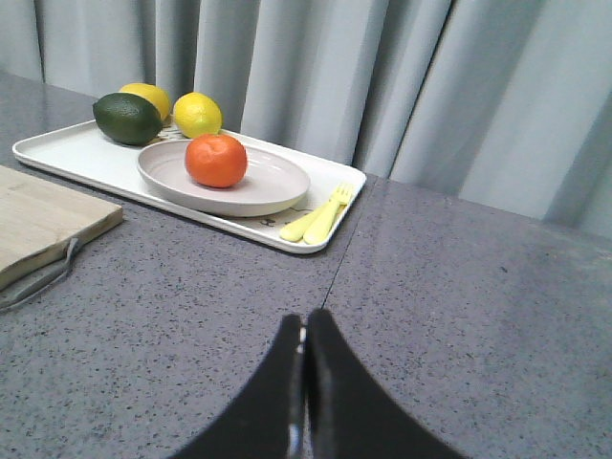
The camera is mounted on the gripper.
Is distance camera to the spot at pixel 323,171 smaller than 32 cm? Reply YES or NO.
NO

Give the 3D distance separating the spot at pixel 466,63 and the spot at pixel 495,391. Give it in cm.
44.8 cm or so.

Is the spot at pixel 193,231 less than 30 cm away from where the picture was taken? Reply YES or NO.
NO

Depth-wise, which is further back, the spot at pixel 171,54 or the spot at pixel 495,391?
That would be the spot at pixel 171,54.

How far off is the spot at pixel 389,304 from whoever took this picture? Give it in cm.
Looks like 41.7 cm.

what depth is the spot at pixel 363,328 at
Give it in cm.
I'd estimate 37.9 cm.

How far is the spot at pixel 466,63 from where the picture was taken? Give it in cm.
63.5 cm.

Say how far the spot at pixel 171,54 is from the spot at pixel 323,171. Give it in cm.
About 31.3 cm, straight-line.

